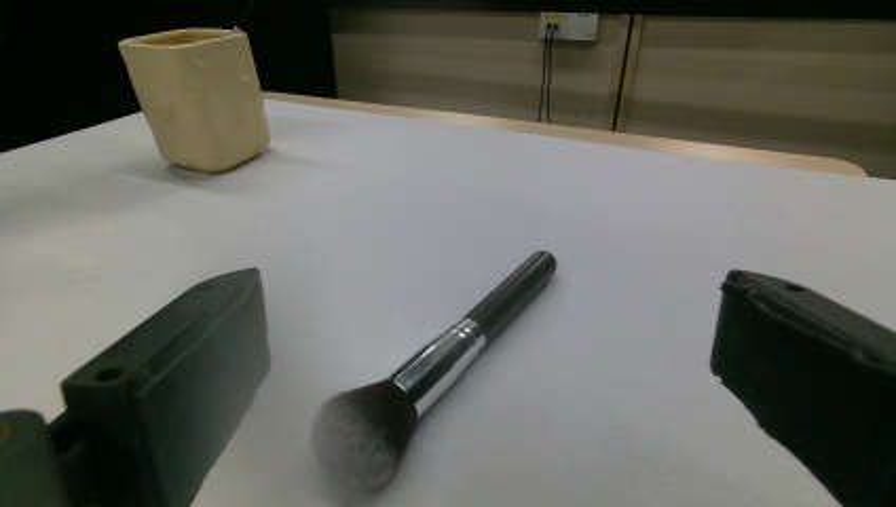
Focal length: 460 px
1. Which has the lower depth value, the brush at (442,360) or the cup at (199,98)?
brush
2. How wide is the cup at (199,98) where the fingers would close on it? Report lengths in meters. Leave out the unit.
0.098
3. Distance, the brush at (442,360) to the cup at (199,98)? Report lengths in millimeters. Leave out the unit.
317
